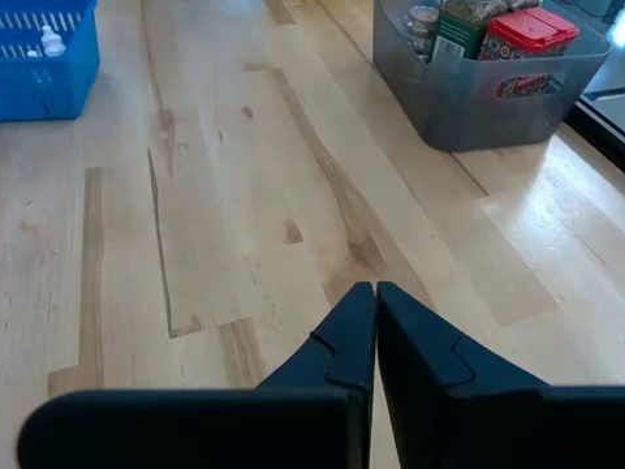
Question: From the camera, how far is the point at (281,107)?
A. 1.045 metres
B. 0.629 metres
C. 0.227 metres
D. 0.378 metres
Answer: D.

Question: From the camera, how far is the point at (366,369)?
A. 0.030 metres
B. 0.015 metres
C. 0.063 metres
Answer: C.

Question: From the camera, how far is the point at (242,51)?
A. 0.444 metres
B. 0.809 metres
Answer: A.

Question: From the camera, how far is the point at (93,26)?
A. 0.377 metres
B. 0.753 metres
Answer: A.

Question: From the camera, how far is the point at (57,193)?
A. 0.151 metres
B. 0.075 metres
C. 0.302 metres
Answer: C.

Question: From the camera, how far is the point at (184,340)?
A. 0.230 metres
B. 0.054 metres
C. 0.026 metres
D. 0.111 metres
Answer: A.

